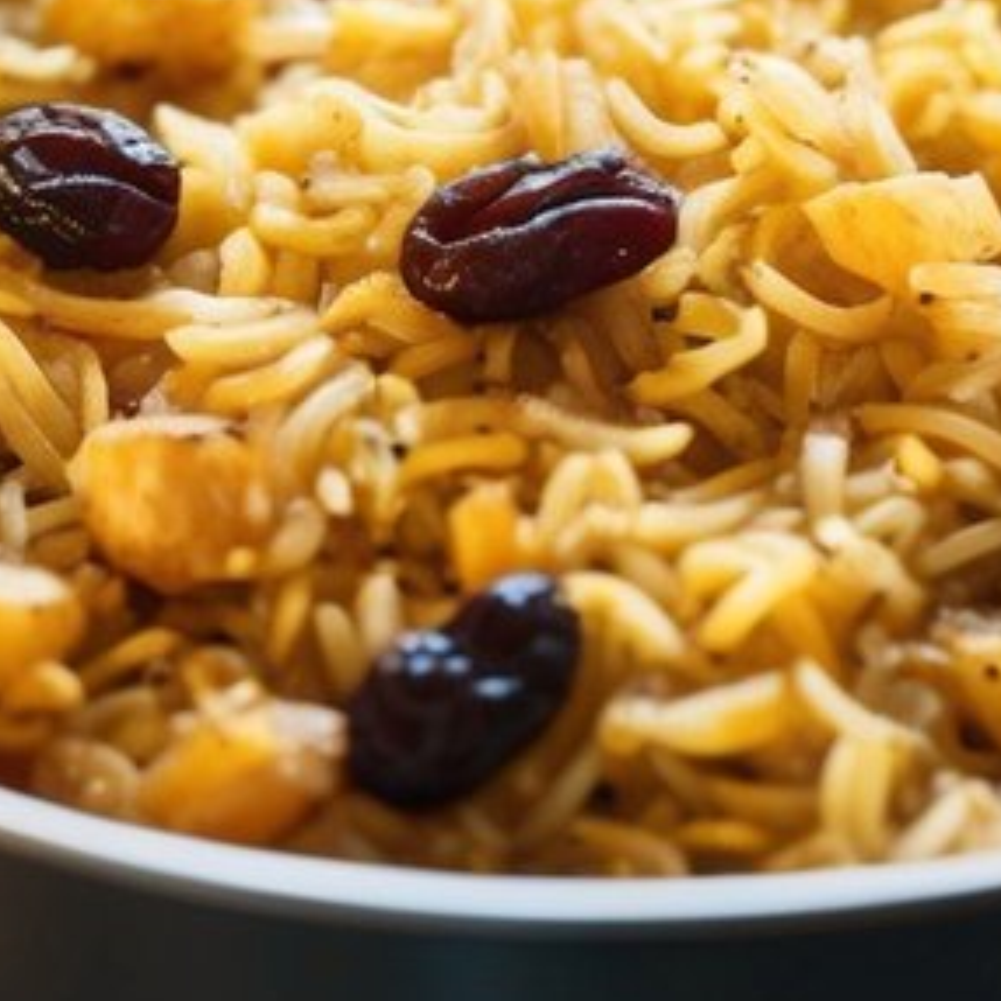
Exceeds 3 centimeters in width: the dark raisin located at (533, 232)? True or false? False.
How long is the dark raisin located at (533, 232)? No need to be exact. 3 centimeters.
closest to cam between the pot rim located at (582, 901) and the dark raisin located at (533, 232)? The pot rim.
